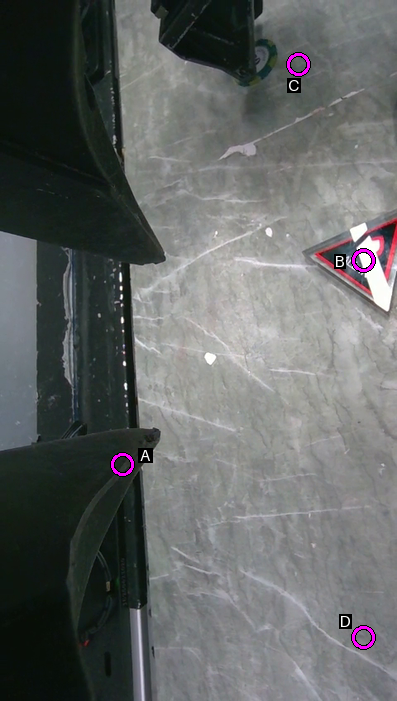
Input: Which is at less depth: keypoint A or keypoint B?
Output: keypoint A
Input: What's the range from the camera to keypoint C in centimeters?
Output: 28.5 cm
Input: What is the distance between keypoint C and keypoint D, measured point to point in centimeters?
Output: 40.6 cm
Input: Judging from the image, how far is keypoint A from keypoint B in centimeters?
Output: 20.4 cm
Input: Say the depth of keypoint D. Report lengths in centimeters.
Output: 20.4 cm
